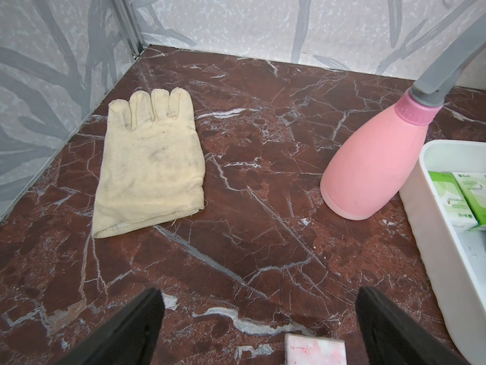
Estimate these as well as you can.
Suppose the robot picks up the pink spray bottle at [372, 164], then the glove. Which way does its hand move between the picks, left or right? Left
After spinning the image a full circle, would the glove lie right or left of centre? Left
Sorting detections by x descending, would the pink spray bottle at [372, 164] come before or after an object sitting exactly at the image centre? Before
